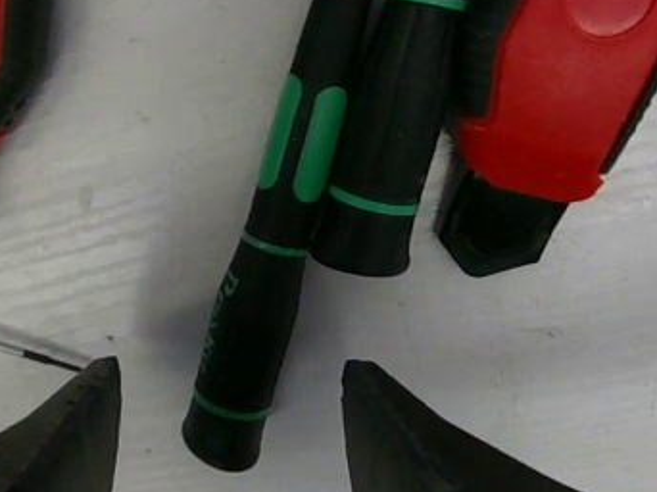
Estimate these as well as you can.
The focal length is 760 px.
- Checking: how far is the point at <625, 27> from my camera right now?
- 123 mm
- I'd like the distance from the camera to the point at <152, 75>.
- 139 mm
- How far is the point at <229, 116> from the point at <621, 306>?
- 87 mm
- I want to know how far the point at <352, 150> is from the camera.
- 132 mm
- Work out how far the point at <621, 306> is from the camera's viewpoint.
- 159 mm
